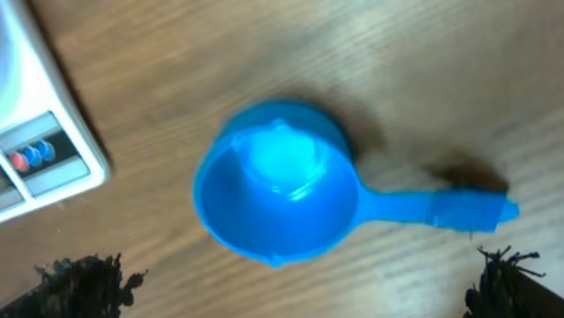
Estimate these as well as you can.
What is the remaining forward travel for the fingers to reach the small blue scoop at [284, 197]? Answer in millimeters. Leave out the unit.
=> 174
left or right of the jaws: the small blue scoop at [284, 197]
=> left
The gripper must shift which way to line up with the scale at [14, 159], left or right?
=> left
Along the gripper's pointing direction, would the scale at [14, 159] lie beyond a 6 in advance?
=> Yes.
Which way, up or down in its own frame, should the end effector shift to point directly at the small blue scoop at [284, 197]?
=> down
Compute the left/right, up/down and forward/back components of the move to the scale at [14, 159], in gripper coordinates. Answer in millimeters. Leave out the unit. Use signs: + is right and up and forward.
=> -215, -96, 217
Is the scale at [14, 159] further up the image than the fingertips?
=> Yes.
